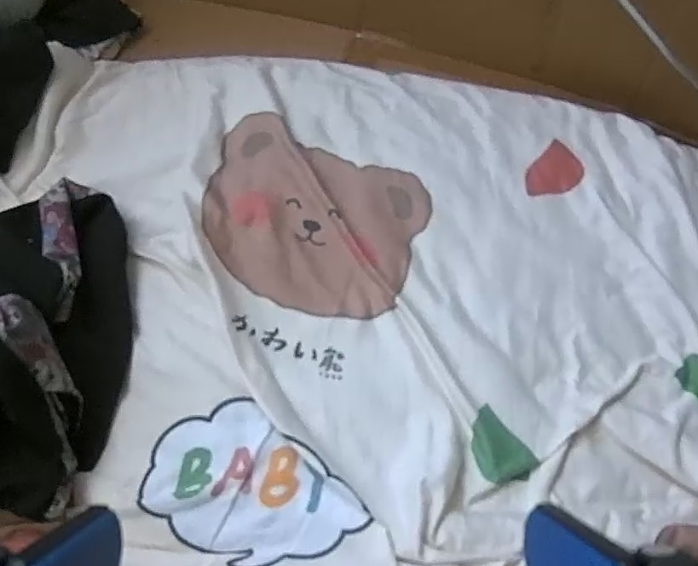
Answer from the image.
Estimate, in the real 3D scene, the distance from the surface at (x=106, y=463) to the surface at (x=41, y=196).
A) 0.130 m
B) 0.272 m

B) 0.272 m

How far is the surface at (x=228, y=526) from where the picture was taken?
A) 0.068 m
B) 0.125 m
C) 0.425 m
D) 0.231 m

C) 0.425 m

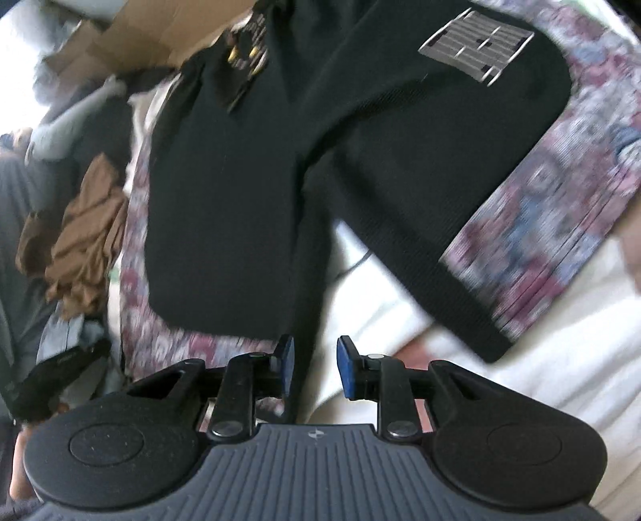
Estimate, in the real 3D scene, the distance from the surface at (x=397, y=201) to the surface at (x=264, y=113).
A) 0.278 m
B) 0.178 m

B) 0.178 m

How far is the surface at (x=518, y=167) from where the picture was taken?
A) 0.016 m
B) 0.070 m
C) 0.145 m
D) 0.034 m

C) 0.145 m

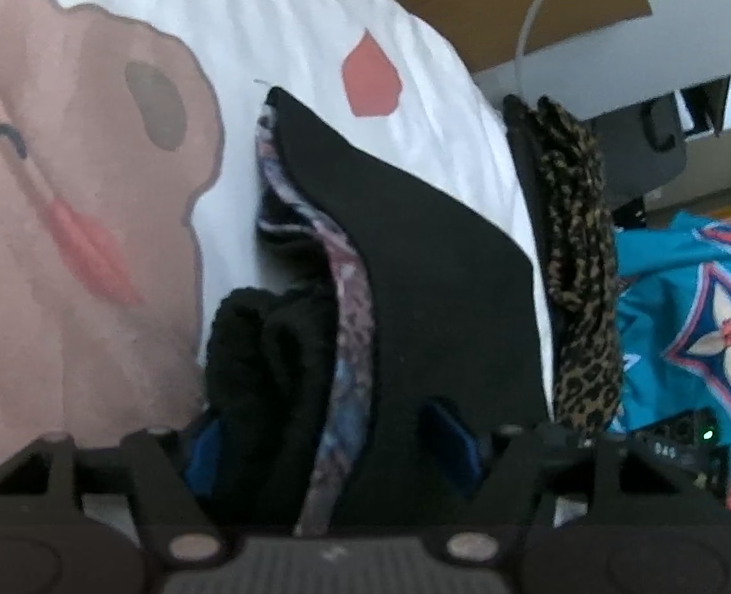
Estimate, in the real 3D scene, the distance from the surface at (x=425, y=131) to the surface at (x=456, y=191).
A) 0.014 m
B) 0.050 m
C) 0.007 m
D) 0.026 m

B) 0.050 m

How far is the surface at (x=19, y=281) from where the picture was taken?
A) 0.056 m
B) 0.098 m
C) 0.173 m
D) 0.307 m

B) 0.098 m

